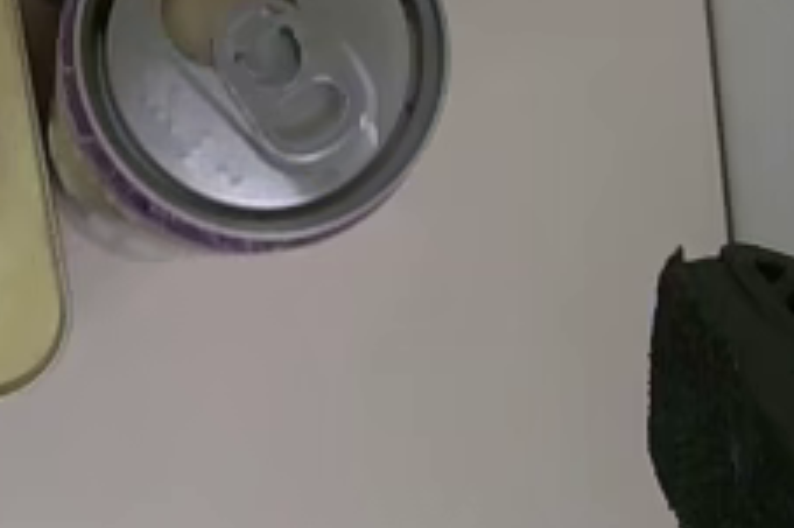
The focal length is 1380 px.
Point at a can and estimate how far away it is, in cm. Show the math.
Position in the image: (250, 99)
Edges: (61, 59), (445, 59)
Size in pixels = 445 − 61 = 384 px
Real size ≈ 5.6 cm
Distance = focal length × real size ÷ size in pixels = 1380 × 5.6 ÷ 384 = 20.1 cm
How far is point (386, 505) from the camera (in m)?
0.35
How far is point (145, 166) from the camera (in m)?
0.20
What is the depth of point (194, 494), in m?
0.34
